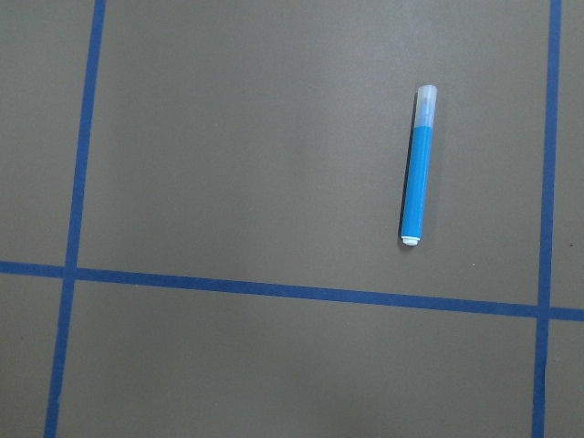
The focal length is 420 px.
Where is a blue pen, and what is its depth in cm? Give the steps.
Pixel: (412, 223)
Opposite edges: (410, 244), (427, 85)
Apparent size = √((427 − 410)² + (244 − 85)²) = 160 px
True size ≈ 13.4 cm
Distance = focal length × true size ÷ apparent size = 420 × 13.4 ÷ 160 = 35.2 cm
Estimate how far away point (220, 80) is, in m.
0.36
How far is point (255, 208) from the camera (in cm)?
35.5
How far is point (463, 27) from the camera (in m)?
0.37
